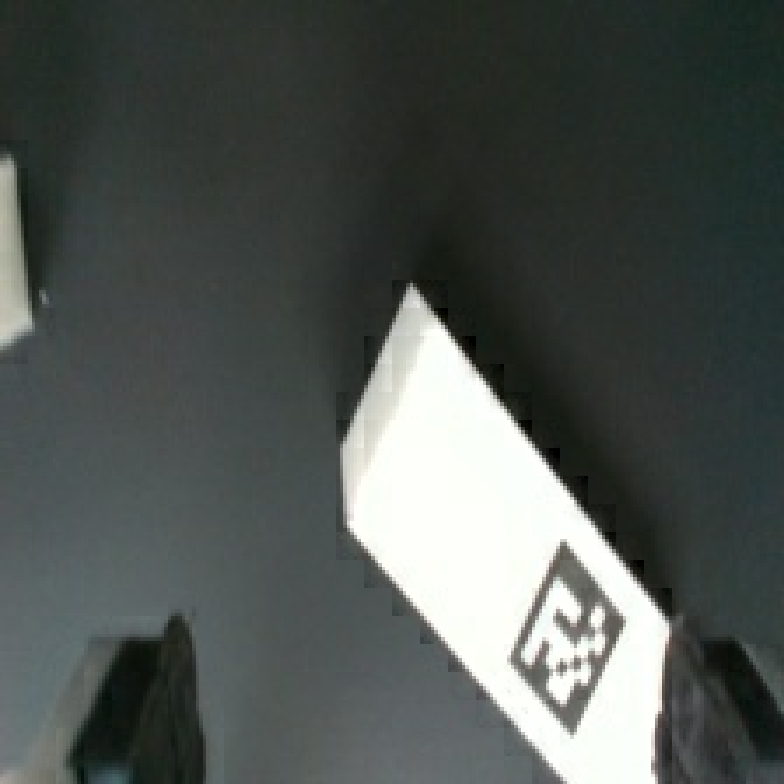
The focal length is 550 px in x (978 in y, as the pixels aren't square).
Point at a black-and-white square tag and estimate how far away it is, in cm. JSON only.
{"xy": [568, 642], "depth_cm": 12.3}
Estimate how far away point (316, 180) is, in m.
0.133
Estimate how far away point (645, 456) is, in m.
0.154
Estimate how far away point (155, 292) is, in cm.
13.2
